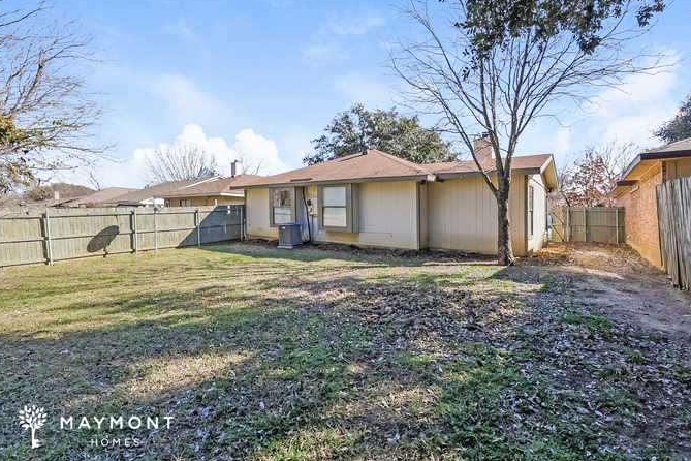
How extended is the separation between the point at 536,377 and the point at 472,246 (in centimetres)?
746

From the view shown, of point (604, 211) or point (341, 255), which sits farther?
point (604, 211)

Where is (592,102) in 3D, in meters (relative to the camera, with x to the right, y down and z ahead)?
(5.81, -3.00, 7.78)

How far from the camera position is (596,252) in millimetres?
10621

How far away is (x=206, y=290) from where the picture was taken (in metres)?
6.08

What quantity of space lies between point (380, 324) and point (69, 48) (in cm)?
801

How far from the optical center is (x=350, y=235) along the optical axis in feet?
38.8

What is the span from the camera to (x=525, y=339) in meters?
3.59

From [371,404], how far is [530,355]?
5.76 feet

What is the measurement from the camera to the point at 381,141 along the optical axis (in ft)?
77.2

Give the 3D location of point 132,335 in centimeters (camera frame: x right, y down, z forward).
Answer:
(-252, 124, 403)

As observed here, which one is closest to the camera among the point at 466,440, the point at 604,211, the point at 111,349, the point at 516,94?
the point at 466,440

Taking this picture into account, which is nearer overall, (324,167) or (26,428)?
(26,428)

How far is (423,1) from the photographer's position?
8118 mm

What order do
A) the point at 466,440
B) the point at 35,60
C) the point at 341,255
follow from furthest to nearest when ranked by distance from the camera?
the point at 341,255
the point at 35,60
the point at 466,440

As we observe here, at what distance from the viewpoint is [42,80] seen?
6552 millimetres

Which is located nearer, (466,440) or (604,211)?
(466,440)

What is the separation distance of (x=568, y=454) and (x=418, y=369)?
1237 millimetres

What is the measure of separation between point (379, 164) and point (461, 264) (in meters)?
5.03

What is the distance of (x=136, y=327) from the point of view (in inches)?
170

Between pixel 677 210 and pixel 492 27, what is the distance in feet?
14.0

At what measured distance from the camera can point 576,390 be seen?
2598 mm

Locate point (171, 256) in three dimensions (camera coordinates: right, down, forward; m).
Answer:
(-5.48, 0.83, 10.70)
